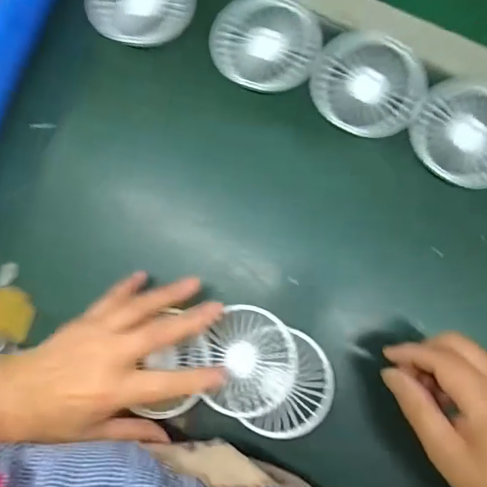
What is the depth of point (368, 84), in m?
0.365
